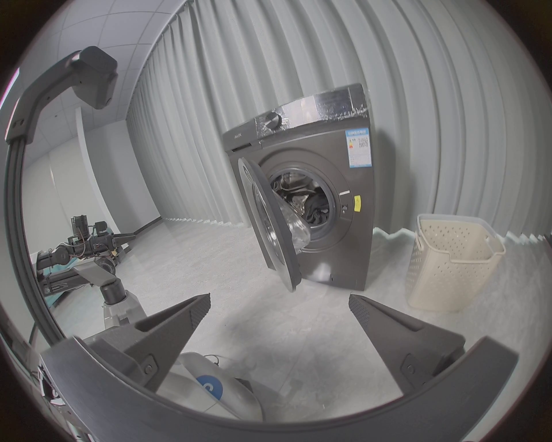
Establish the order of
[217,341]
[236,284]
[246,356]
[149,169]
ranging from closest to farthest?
[246,356], [217,341], [236,284], [149,169]

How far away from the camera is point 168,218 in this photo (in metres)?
3.064

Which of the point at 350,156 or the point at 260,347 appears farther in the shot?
the point at 260,347

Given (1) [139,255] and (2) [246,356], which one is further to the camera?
(1) [139,255]

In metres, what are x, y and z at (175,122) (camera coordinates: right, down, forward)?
(-1.225, -1.203, 1.404)

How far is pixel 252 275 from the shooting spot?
38.38 inches

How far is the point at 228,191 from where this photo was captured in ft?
5.194

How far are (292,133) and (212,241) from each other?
145.7 centimetres

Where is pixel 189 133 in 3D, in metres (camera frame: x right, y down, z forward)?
(-0.987, -0.986, 1.399)

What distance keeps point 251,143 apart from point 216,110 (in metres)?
1.014

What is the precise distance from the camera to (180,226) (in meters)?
2.364

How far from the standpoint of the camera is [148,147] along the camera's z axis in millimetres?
2035

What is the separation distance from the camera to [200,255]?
1.361m

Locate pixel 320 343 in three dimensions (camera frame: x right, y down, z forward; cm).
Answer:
(18.2, 50.6, 49.8)

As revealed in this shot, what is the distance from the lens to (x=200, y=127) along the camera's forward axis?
4.169 ft

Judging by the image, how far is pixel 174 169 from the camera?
74.97 inches

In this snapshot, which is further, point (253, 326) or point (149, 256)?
point (149, 256)

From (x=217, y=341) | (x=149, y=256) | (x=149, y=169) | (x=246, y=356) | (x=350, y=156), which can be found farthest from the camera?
(x=149, y=169)

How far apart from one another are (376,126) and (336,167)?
591mm

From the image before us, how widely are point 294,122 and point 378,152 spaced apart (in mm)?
653

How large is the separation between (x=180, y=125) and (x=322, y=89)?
63.77 inches

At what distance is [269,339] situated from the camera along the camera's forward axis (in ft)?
1.855

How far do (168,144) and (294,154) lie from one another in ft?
7.050
